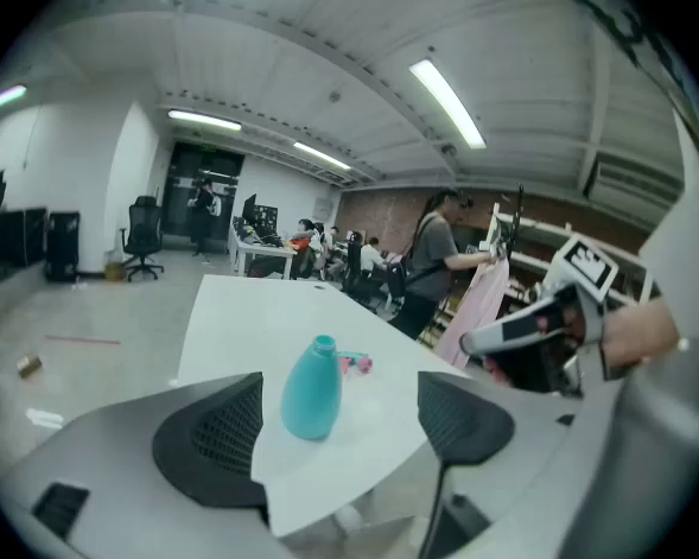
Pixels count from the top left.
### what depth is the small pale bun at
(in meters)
Not in this picture

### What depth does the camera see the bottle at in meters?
Roughly 0.18 meters

